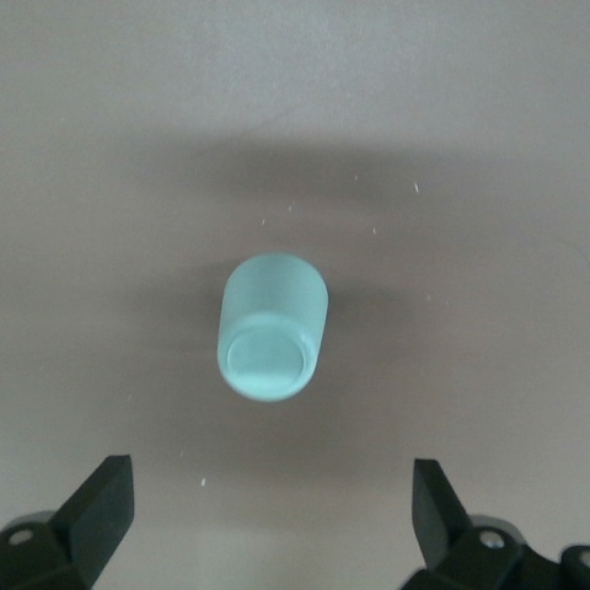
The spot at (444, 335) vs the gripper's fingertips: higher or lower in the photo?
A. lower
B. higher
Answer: B
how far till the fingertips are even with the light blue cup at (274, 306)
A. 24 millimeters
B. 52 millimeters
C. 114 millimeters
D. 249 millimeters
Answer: C
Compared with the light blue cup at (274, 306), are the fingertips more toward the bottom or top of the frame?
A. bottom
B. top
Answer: A
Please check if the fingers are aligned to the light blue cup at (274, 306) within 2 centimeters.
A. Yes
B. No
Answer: B
